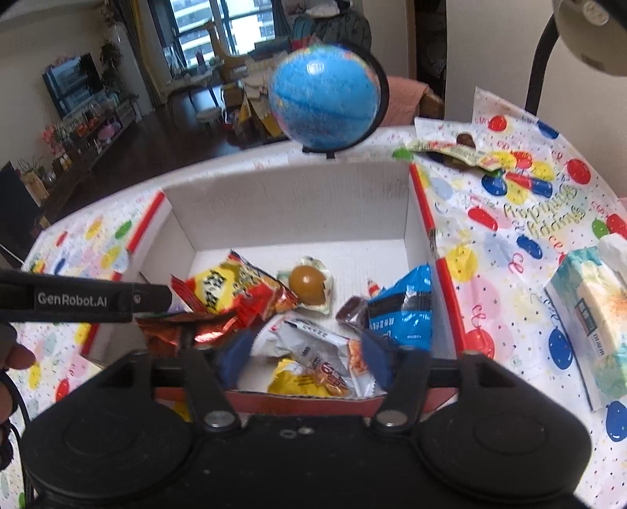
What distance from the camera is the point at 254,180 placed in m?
0.286

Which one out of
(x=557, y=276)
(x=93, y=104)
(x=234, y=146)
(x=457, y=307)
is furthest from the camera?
(x=93, y=104)

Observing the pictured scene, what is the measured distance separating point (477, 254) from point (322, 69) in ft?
0.858

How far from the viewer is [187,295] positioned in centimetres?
25.0

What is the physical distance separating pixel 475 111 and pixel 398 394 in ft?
1.876

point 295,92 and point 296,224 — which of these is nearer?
point 295,92

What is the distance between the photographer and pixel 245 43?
3.412 metres

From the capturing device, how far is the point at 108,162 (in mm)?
2586

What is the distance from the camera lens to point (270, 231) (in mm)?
336

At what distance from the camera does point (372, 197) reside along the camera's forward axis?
0.289 metres

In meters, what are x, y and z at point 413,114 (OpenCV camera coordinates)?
(0.267, -0.386, 0.628)

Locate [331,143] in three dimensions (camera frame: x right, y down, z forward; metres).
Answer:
(0.029, -0.145, 0.321)

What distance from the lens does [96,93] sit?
2629 mm

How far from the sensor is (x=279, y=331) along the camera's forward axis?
230mm

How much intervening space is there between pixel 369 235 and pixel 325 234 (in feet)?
0.168

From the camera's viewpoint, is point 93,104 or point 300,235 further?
point 93,104

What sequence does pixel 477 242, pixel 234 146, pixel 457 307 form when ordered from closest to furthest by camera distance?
pixel 457 307
pixel 477 242
pixel 234 146

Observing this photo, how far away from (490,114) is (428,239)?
1.349ft

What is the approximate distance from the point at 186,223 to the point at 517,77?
83.1 cm

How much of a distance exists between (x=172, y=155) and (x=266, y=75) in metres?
1.230

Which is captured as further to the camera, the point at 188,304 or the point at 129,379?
the point at 188,304

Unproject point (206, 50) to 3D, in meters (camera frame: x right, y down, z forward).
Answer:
(-1.541, -3.340, 3.378)

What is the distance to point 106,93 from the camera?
280.3cm
